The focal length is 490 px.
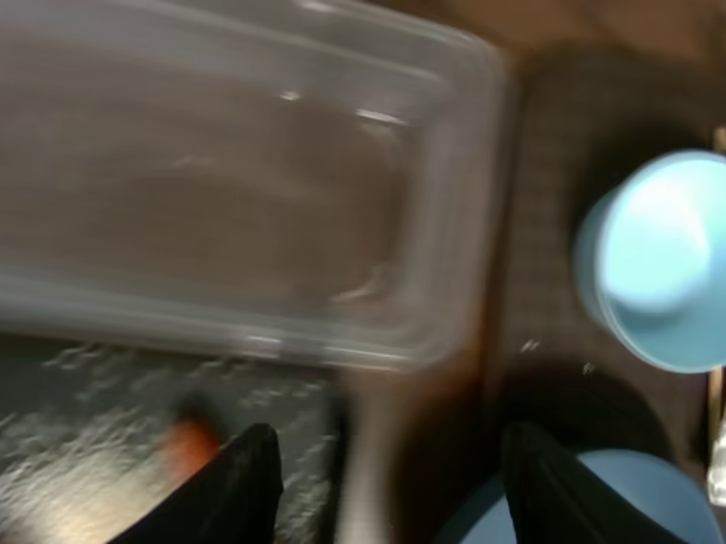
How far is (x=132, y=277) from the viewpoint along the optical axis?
0.268 m

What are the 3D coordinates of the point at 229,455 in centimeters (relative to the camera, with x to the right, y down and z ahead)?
(-2.1, 2.9, 7.9)

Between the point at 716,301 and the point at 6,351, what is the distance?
1.322 ft

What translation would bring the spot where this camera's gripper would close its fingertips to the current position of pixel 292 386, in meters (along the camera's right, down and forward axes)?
(-0.044, 0.030, 0.184)

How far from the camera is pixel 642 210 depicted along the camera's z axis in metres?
0.298

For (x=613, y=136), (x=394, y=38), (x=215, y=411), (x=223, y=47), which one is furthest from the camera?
(x=613, y=136)

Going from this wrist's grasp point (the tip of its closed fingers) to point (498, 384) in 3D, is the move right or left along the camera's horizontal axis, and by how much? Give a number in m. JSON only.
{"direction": "right", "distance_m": 0.077}

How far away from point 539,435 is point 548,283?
23.0 cm

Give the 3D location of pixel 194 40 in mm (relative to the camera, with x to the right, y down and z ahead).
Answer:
(-85, -118, 253)

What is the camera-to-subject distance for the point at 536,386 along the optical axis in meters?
0.296

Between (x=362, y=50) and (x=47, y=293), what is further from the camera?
(x=47, y=293)

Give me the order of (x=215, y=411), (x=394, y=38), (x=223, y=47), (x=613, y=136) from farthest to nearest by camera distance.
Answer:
(x=613, y=136) → (x=215, y=411) → (x=223, y=47) → (x=394, y=38)

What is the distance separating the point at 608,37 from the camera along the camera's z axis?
29.6cm

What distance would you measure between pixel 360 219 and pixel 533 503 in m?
0.218

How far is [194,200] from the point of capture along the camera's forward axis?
10.63 inches

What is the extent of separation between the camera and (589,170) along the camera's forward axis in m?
0.296

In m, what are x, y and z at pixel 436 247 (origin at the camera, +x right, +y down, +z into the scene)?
(0.044, -0.015, 0.288)

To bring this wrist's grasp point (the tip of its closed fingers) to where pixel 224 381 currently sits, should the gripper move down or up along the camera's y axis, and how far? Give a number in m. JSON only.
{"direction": "down", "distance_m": 0.027}

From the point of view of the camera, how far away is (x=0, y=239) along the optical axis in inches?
10.21

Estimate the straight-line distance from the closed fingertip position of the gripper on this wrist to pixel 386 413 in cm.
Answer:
19.9

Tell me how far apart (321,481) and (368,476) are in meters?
0.027

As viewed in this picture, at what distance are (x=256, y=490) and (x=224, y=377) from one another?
20.3 centimetres

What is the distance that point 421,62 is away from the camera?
0.206 meters

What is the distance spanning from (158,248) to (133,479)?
0.125 meters

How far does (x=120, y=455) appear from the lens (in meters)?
0.269

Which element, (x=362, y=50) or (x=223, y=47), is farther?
(x=223, y=47)

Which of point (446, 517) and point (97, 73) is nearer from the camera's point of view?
point (97, 73)
